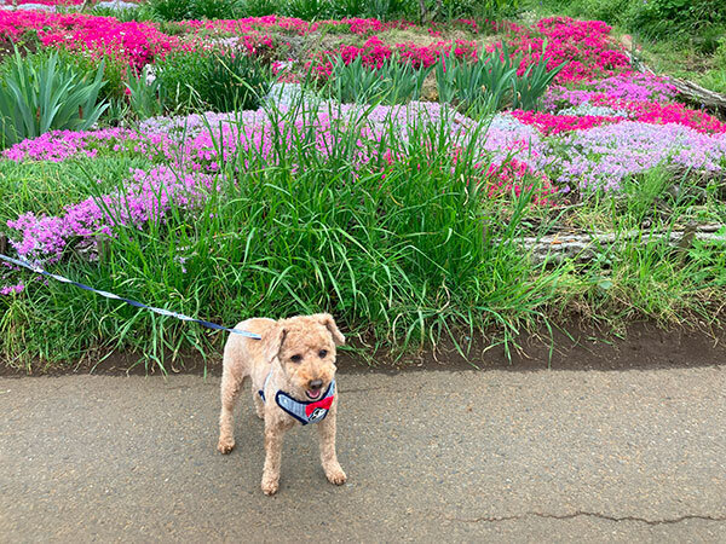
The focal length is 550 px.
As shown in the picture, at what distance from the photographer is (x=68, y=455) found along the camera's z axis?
8.80 ft

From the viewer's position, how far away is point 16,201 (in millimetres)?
3805

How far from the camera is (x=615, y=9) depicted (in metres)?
14.4

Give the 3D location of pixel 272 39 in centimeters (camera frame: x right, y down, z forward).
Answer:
(-152, -392, 924)

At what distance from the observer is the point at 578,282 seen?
3.69 m

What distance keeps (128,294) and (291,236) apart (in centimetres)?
107

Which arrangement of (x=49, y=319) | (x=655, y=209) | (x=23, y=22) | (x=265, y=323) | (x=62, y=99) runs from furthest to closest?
(x=23, y=22) > (x=62, y=99) > (x=655, y=209) > (x=49, y=319) > (x=265, y=323)

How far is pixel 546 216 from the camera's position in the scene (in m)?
4.32

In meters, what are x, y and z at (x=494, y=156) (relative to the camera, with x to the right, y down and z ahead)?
(1.07, -0.94, 4.46)

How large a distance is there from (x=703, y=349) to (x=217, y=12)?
11996mm

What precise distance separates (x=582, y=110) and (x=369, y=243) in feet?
14.4

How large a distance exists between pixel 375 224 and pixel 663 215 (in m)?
2.63

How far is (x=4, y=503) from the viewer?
7.90 ft

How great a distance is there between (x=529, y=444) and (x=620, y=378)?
2.95 ft

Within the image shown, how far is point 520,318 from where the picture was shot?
3684 mm

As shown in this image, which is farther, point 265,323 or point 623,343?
point 623,343

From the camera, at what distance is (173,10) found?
12.1 meters

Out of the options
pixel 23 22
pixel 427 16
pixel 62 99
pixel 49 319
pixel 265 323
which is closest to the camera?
pixel 265 323

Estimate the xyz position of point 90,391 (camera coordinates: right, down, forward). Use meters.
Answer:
(-1.55, 0.68, 3.13)

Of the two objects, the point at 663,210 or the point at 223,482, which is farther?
the point at 663,210

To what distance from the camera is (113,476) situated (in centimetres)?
255

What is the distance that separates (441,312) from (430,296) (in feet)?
0.57

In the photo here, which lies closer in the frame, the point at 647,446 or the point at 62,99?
the point at 647,446
